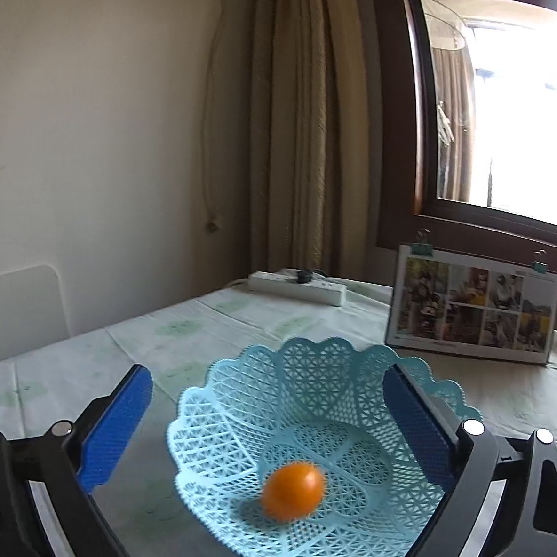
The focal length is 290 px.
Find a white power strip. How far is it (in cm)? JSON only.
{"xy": [329, 293], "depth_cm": 51.3}
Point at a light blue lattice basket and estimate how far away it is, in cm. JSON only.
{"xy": [266, 410], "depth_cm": 23.4}
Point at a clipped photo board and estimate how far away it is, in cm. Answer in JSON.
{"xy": [452, 304], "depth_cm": 34.0}
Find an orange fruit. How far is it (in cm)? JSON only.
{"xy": [295, 489], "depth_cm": 13.3}
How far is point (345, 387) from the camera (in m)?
0.253
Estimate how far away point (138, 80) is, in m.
0.558
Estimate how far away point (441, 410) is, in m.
0.072
